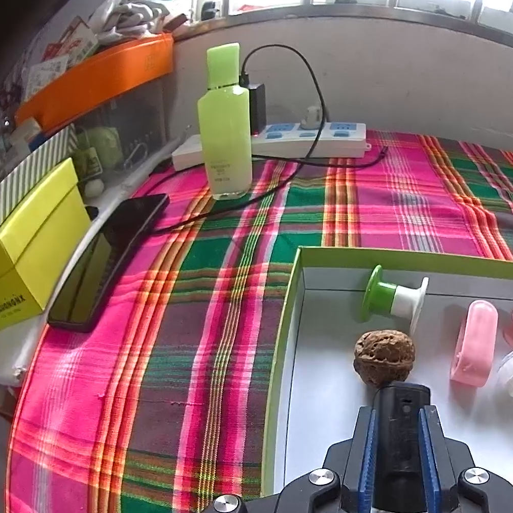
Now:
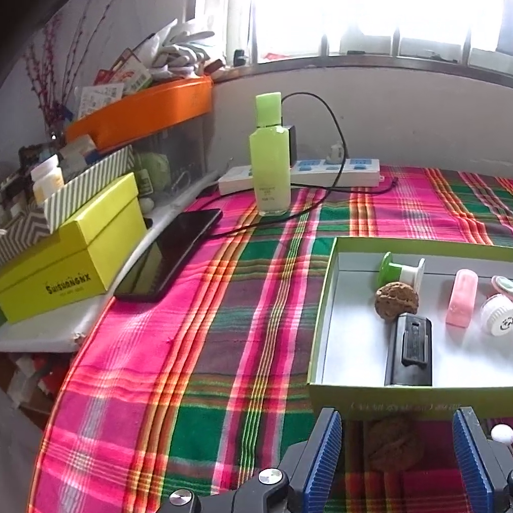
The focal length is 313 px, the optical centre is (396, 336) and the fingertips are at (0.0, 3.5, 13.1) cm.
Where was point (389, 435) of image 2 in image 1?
out of view
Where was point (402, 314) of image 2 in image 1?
[391, 384]
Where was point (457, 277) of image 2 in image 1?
[470, 314]
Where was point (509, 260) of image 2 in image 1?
out of view
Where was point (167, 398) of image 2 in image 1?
[107, 480]
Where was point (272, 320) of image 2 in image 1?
[217, 372]
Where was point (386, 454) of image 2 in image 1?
out of view
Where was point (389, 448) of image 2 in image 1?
out of view
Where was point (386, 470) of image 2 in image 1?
out of view
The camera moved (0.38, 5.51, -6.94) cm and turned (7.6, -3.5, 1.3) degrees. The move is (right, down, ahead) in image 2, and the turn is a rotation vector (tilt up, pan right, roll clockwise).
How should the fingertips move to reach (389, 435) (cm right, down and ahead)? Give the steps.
Match in image 1: out of view, so can't triangulate
Depth by eye ≈ 15.0 cm
Right of the camera ≈ -0.4 cm
Down from the camera ≈ 4.9 cm
From the fingertips = (right, down, depth) - fingertips = (-0.4, 4.9, 15.0) - (0.0, 3.5, 13.1) = (-0.4, 1.4, 1.9) cm
Is that point where the fingertips would close? no
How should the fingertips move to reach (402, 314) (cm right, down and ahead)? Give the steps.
Match in image 1: (391, 384)
Lens distortion: small
With the camera's turn undone = (391, 384) rotated by (-7.6, 3.5, -1.3) degrees = (412, 428)
Disparity in y = 428 - 314 = 114 px
Pixels from centre = 428 - 336 = 92 px
Depth = (focal length × move down - pixels from centre × move ahead) / disparity = (313 × 5.51 - 92 × (-6.94)) / 114 = (1724.63 - (-638.48)) / 114 = 2363.11 / 114 = 20.7 cm
Right of the camera = (x - centre x) × depth / focal length = (402 - 396) × 20.7 / 313 = 0.4 cm
Down from the camera = (y - centre y) × depth / focal length = (314 - 336) × 20.7 / 313 = -1.5 cm
From the fingertips = (right, down, depth) - fingertips = (0.4, -1.5, 20.7) - (0.0, 3.5, 13.1) = (0.4, -5.0, 7.6) cm
Is that point where the fingertips would close? no
